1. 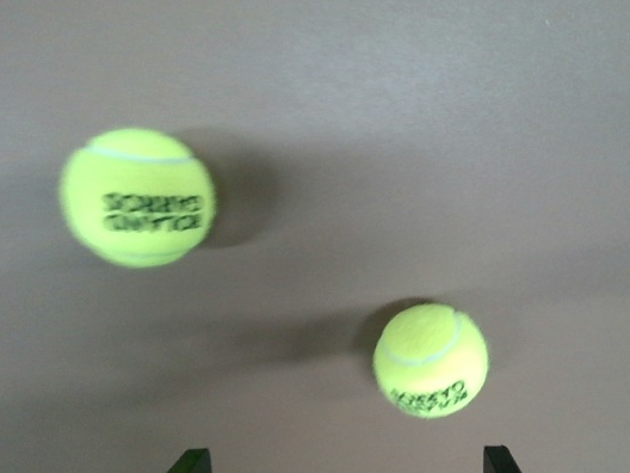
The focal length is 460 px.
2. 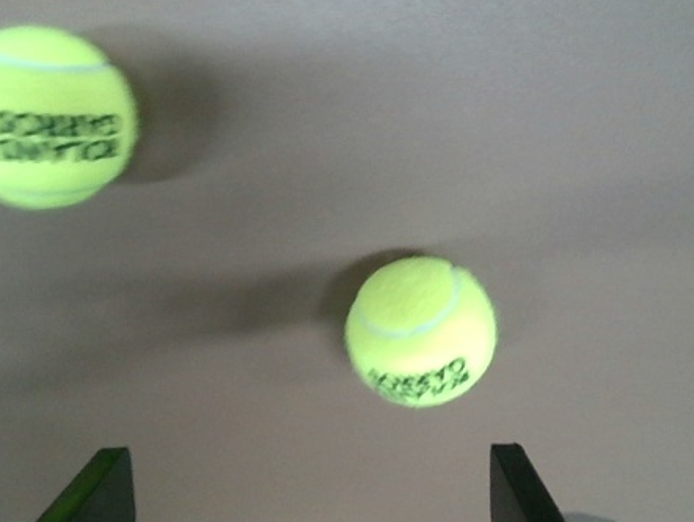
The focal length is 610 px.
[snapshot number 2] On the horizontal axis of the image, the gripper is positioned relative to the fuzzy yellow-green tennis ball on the right.
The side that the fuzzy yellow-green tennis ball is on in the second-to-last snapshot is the left.
